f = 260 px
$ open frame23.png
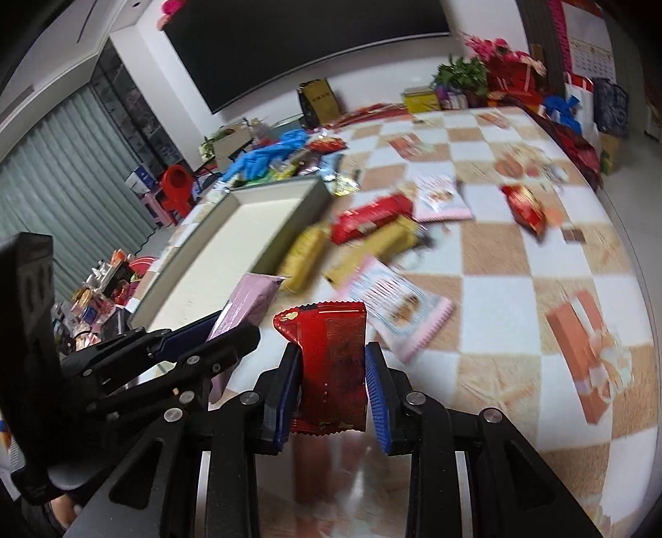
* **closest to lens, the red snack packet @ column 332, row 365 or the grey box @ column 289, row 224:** red snack packet
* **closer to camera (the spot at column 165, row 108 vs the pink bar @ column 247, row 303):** pink bar @ column 247, row 303
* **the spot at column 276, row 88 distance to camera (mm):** 1493
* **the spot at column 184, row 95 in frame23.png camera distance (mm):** 1707
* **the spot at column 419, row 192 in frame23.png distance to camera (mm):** 248
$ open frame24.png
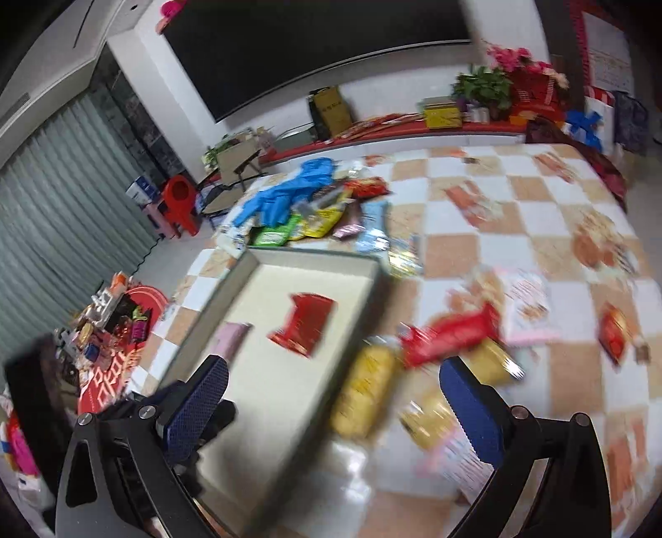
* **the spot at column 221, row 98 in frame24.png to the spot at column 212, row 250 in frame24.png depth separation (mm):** 1003
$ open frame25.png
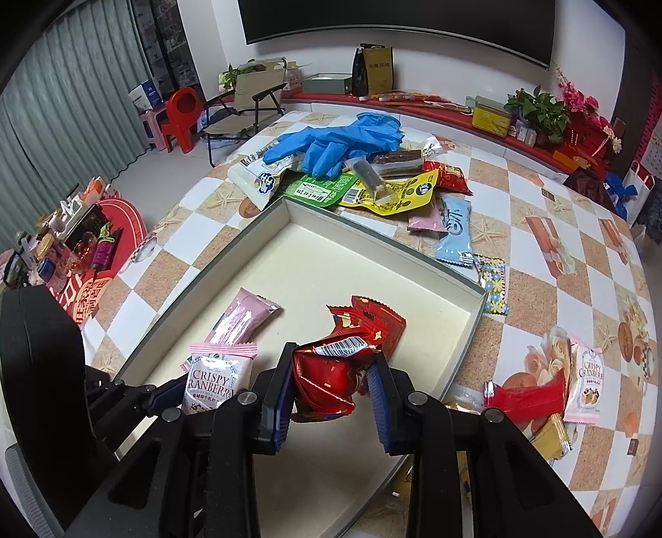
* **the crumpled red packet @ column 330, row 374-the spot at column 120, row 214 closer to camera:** crumpled red packet @ column 330, row 374
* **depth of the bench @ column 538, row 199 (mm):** 267
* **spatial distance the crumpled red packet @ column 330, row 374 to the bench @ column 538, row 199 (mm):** 370
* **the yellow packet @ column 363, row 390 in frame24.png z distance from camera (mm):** 179
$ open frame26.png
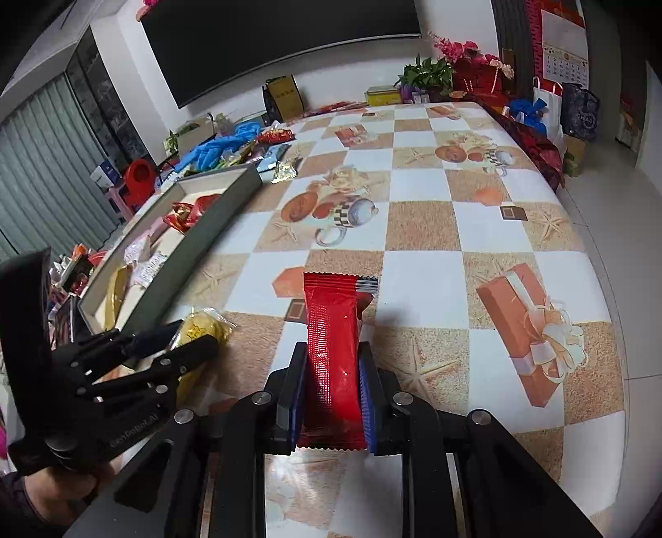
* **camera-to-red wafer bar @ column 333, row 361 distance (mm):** 102
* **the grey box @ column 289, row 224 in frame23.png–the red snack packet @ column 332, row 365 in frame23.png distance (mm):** 193
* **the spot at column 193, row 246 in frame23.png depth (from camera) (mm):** 374
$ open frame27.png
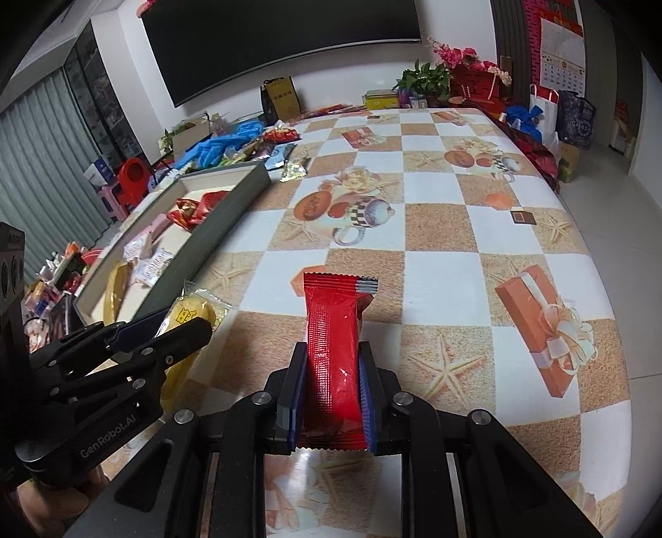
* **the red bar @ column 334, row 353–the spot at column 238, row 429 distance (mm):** 53
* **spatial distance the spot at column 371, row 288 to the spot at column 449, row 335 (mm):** 62
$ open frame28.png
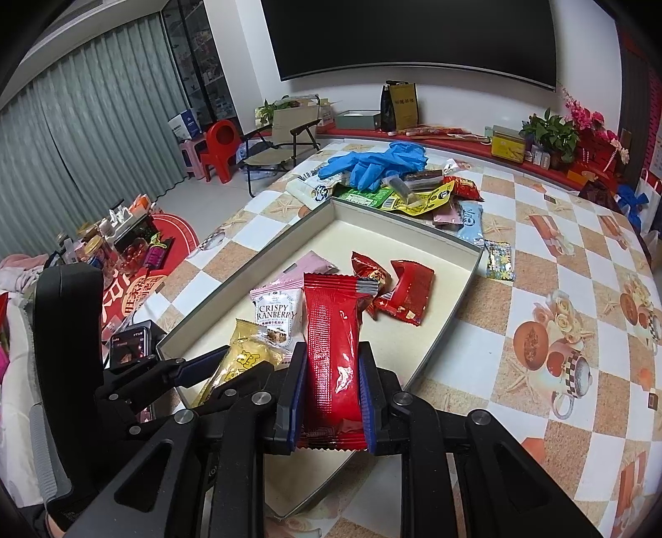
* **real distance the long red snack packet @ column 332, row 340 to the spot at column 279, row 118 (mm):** 1790
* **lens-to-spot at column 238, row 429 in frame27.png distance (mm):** 59
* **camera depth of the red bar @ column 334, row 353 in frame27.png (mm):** 103
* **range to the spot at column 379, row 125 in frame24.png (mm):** 1253
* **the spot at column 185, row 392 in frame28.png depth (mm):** 192
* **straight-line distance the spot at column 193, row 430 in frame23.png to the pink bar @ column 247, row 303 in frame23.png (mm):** 108
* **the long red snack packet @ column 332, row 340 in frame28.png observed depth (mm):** 110
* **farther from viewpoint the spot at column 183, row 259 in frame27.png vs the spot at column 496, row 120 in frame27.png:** spot at column 496, row 120 in frame27.png
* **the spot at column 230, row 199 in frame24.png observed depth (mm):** 1504
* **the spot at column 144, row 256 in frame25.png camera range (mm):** 265
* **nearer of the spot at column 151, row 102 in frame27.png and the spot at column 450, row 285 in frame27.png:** spot at column 450, row 285 in frame27.png
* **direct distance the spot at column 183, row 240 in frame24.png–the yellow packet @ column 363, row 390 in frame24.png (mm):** 2485
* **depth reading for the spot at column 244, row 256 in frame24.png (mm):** 349
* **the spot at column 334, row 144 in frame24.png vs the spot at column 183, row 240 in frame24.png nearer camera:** spot at column 334, row 144 in frame24.png
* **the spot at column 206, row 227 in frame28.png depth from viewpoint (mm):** 1583
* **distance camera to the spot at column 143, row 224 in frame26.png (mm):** 347
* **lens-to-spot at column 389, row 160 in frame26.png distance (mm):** 292
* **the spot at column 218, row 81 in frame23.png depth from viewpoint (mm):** 1431
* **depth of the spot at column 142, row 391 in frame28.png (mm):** 116
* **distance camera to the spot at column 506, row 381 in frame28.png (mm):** 163
